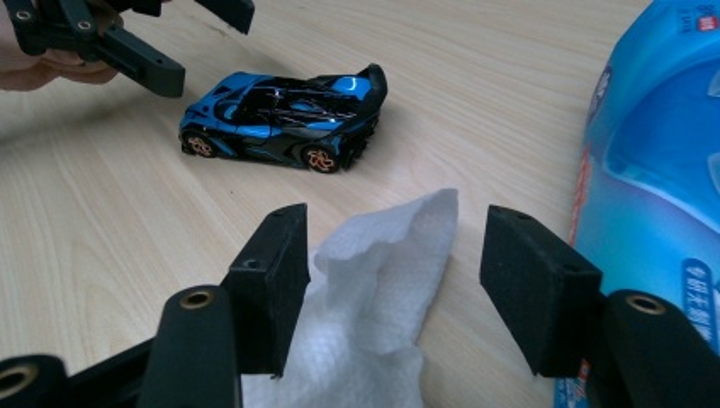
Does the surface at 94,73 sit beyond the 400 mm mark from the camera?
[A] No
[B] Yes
A
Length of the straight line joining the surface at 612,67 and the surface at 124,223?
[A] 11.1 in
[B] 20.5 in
A
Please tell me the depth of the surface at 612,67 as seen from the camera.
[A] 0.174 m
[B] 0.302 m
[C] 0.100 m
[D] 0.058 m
A
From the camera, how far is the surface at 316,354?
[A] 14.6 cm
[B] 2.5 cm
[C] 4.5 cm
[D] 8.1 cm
A
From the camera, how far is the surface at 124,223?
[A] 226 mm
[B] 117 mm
A
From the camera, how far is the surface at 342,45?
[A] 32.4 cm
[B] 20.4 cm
A
